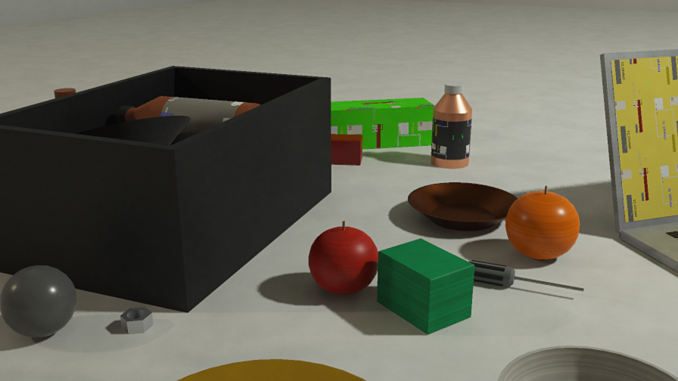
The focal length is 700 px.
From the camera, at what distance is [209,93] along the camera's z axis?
1.041 meters

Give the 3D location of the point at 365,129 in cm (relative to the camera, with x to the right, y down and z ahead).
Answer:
(4.6, -10.7, 122.7)

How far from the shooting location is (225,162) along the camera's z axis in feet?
2.396

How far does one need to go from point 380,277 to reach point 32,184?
37.1cm

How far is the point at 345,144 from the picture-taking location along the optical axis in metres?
1.141

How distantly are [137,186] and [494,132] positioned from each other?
33.17 inches

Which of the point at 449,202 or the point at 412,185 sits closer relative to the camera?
the point at 449,202

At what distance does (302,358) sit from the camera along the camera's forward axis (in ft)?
2.043

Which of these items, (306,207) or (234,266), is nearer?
(234,266)

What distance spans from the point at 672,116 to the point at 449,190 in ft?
0.986

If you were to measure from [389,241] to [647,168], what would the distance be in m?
0.337

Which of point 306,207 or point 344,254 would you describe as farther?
point 306,207

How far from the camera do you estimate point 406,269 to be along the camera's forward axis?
66.6 cm

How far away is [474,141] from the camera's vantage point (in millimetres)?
1286

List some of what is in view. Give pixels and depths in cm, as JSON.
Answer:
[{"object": "nut", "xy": [136, 320], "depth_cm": 65.9}, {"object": "plate", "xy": [462, 205], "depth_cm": 96.9}, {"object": "screwdriver", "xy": [505, 276], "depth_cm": 74.1}, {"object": "block", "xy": [425, 285], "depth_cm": 64.7}]

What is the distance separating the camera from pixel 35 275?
2.079ft

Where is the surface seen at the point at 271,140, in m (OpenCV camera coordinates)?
(-0.080, -0.058, 0.825)

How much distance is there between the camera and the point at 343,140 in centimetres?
114.0
